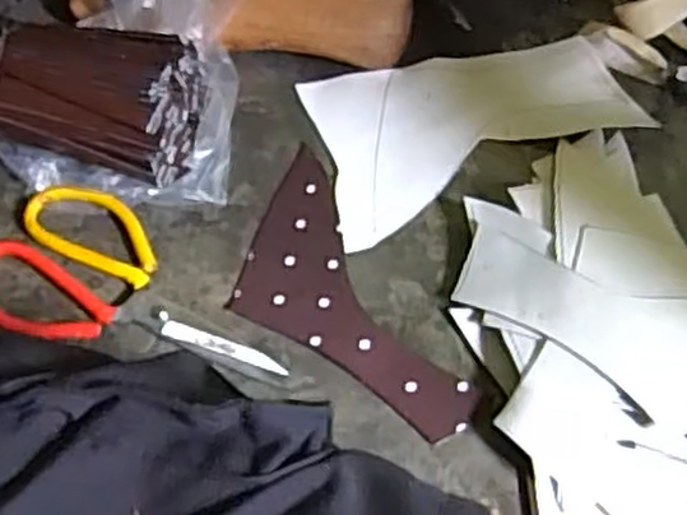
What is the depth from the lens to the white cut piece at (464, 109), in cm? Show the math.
Opposite edges: (337, 212), (650, 116)
Physical size across the line of sight ≈ 23.1 cm
Size in the image = √((650 - 337)² + (212 - 116)²) = 327 px
Focal length ≈ 890 px
Distance from the camera = focal length · physical size / size in the image = 890 · 23.1 / 327 = 62.9 cm
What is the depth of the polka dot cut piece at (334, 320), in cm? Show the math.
Opposite edges: (282, 176), (461, 433)
Physical size across the line of sight ≈ 19.3 cm
Size in the image = √((461 - 282)² + (433 - 176)²) = 313 px
Distance from the camera = focal length · physical size / size in the image = 890 · 19.3 / 313 = 54.9 cm
